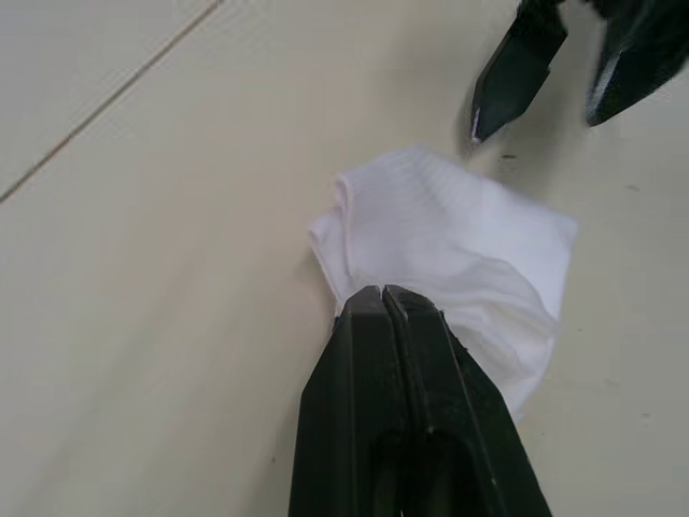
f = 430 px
Q: Ranking the surface at [365, 275] and the surface at [73, 149] by distance from the camera, which comes out farther?
A: The surface at [73, 149]
Q: distance camera the surface at [643, 38]
Measure in inches. Roughly is fine.
A: 5 inches
Q: Tell me if the surface at [510, 283] is beyond 3.9 inches from the camera. Reply YES or NO.
A: YES
